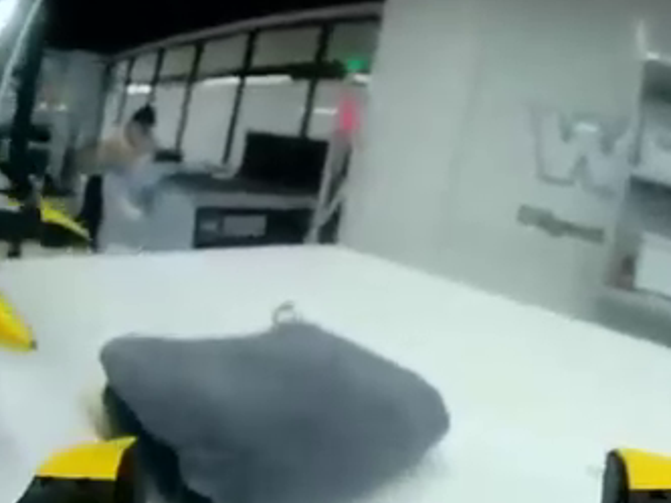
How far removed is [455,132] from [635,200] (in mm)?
1194

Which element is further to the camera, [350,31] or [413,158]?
[350,31]

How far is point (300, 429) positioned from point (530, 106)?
2650 mm

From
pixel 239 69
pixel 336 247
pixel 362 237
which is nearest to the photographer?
pixel 336 247

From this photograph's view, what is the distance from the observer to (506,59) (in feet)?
7.83

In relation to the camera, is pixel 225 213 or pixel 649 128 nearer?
pixel 649 128

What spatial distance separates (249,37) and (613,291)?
431.0 cm

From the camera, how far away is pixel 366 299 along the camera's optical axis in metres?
0.68

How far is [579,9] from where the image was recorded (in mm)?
2094

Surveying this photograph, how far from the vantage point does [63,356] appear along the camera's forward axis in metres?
0.31

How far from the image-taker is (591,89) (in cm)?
212.7

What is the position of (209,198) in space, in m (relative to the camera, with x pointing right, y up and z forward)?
(-0.680, 0.283, 2.230)

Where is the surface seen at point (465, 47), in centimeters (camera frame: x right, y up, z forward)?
(82.9, 132.9, 246.3)

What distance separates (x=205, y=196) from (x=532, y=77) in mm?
2078

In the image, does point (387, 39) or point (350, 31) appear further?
point (350, 31)

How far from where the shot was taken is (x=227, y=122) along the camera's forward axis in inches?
176.84

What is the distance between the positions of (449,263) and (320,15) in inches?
106.47

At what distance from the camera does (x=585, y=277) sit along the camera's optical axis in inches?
87.45

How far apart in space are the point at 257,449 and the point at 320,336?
15.6cm

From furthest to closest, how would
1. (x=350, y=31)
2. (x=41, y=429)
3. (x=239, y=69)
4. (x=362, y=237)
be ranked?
1. (x=239, y=69)
2. (x=350, y=31)
3. (x=362, y=237)
4. (x=41, y=429)

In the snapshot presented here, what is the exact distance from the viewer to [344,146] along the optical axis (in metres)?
2.77

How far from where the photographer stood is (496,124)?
2.46 meters

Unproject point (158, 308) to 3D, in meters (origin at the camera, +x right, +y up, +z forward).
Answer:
(-0.210, -0.066, 0.475)
